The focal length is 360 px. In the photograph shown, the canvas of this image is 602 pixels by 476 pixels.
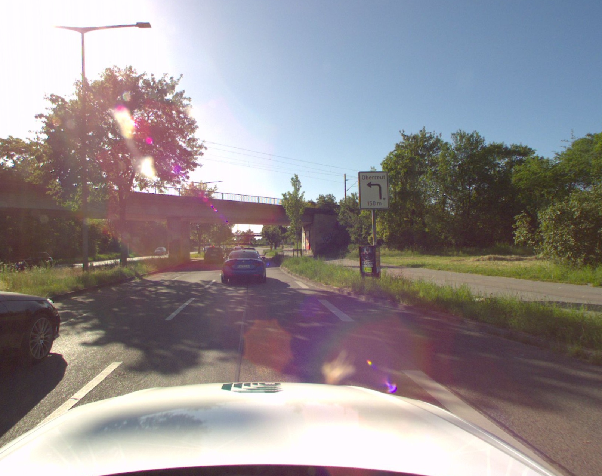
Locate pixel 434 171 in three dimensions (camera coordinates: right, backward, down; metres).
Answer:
(14.09, -42.42, -7.09)

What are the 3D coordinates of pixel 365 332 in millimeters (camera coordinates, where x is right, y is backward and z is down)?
(1107, -6721, 1675)

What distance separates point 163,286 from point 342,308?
7.40 meters

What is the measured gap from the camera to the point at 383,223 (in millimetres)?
38554

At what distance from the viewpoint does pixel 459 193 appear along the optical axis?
38120 millimetres

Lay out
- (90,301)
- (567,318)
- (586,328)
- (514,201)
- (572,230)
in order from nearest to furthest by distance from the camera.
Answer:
(586,328)
(567,318)
(90,301)
(572,230)
(514,201)

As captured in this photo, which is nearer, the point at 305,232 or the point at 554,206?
the point at 554,206

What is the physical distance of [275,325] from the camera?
698 cm

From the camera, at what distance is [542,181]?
39.5 m

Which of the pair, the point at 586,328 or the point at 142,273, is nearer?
the point at 586,328

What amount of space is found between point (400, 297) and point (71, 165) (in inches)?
540

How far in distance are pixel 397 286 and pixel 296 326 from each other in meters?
4.64

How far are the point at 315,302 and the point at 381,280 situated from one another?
259 centimetres

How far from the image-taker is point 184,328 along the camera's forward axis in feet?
21.2

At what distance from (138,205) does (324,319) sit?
27480mm

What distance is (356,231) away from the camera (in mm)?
41636

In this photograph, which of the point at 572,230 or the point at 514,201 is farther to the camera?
the point at 514,201

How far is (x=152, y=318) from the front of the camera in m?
7.31

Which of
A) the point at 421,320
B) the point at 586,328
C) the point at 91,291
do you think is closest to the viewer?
the point at 586,328

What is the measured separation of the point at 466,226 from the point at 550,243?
23957 mm

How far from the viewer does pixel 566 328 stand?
6.17 m

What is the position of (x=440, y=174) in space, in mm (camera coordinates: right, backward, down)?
(14513, -41782, -6739)

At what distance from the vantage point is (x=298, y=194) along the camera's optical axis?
2760 centimetres
